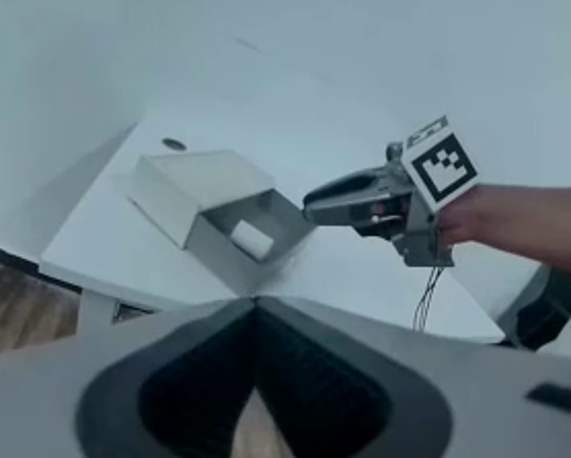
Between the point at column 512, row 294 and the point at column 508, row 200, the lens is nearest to the point at column 508, row 200.
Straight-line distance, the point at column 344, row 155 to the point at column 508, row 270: one thousand three hundred forty-eight millimetres.
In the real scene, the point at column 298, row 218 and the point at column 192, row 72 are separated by four hundred eighty-one millimetres, point to point.
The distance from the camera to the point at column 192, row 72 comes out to seven hundred seven millimetres.
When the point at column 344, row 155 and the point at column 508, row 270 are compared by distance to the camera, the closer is the point at column 344, row 155.
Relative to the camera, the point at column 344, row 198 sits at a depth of three hundred forty-eight millimetres.
